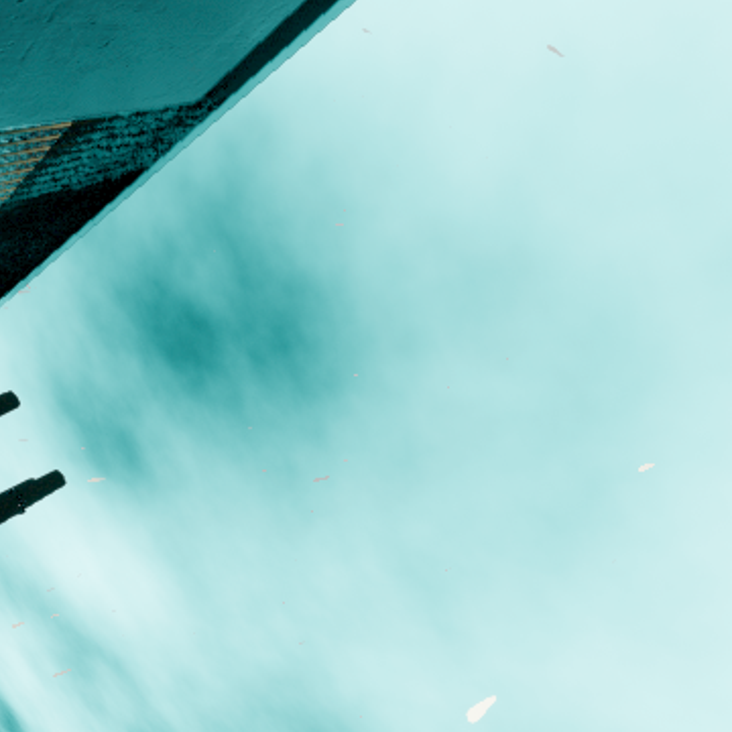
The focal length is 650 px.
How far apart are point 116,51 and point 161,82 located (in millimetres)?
272

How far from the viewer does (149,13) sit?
1.33m

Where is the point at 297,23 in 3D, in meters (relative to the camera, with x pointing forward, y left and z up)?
(1.69, 0.18, 0.81)

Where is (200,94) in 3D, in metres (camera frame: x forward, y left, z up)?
(1.90, 0.47, 0.74)

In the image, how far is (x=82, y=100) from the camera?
1546mm

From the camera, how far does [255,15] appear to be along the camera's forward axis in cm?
159

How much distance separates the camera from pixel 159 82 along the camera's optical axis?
5.49 ft

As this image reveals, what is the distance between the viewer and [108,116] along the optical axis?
84.6 inches

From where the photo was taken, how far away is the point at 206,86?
186 centimetres

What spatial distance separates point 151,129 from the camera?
2.07 m

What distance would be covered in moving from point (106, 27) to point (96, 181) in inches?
43.1

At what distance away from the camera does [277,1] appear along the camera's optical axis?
5.18 ft

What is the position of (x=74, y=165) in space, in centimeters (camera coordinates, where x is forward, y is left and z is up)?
(233, 104, 69)

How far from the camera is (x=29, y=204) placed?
2.56 meters

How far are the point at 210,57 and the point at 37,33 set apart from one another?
1.83 feet
